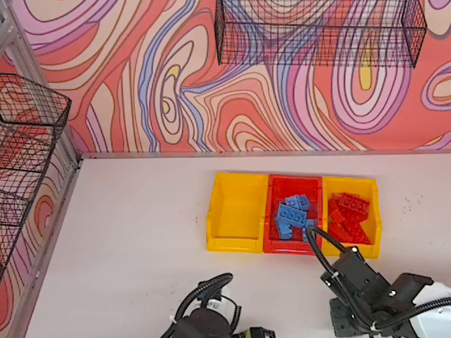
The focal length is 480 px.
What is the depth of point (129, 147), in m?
1.27
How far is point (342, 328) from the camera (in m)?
0.79
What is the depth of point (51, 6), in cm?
97.5
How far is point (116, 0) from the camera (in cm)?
98.0
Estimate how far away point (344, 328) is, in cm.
79.2
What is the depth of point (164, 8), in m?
0.99
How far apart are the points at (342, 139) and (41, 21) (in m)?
0.75
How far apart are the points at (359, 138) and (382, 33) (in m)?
0.30
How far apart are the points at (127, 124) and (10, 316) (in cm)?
51.8
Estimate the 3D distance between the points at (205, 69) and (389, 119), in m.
0.48
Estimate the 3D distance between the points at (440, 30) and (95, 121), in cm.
84.4
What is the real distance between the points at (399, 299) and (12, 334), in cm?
79.2
